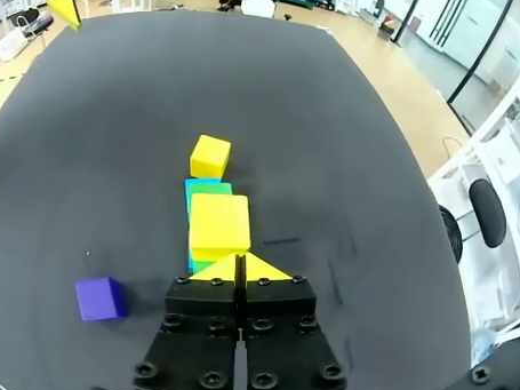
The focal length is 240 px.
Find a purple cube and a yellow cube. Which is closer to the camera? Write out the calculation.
Purple cube: at (101, 301), depth ≈ 12.5 cm
Yellow cube: at (210, 156), depth ≈ 21.4 cm
Compare the depths: 12.5 < 21.4
Answer: purple cube
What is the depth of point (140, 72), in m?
0.309
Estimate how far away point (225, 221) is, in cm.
12.0
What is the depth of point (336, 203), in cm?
24.8
